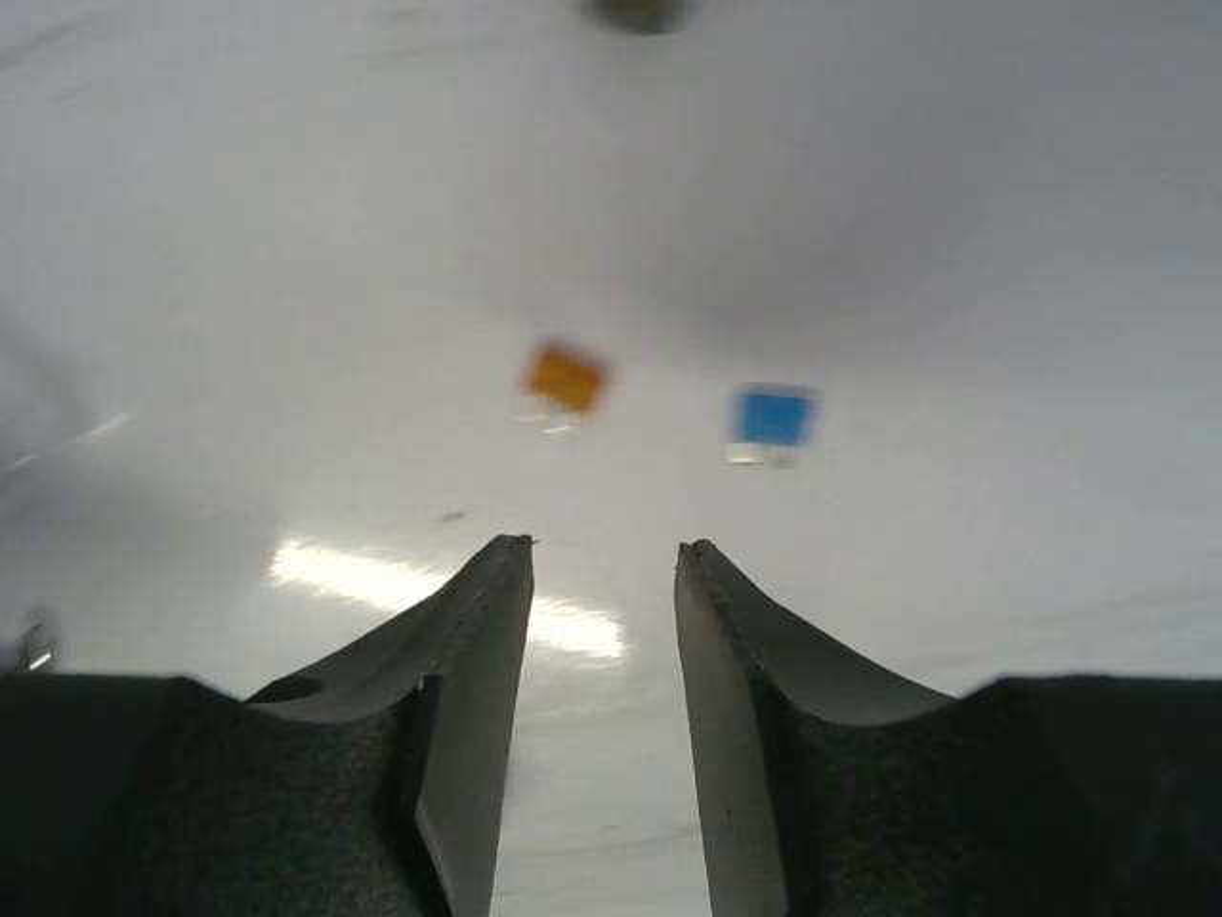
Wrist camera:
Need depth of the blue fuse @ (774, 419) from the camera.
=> 19.4 cm
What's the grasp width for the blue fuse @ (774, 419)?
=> 2.0 cm
